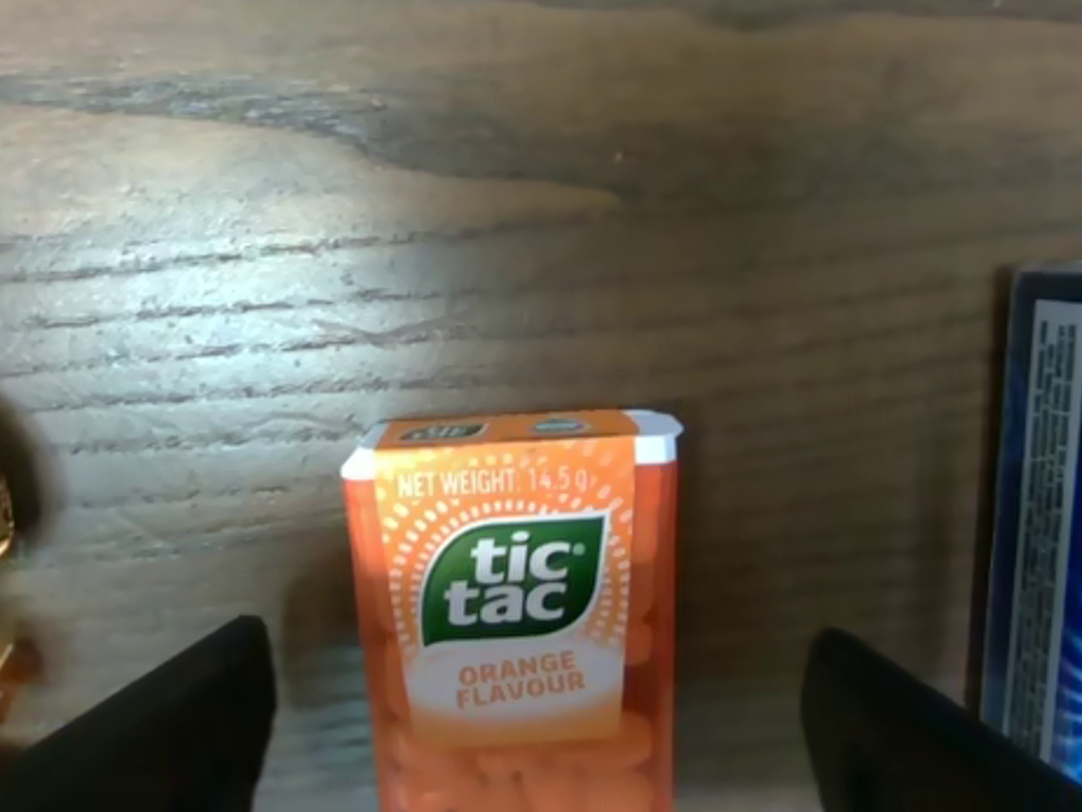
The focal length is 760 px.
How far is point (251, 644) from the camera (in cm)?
8.9
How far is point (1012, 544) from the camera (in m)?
0.092
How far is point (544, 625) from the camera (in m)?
0.084
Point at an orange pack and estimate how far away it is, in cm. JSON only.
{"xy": [509, 508], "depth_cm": 8.1}
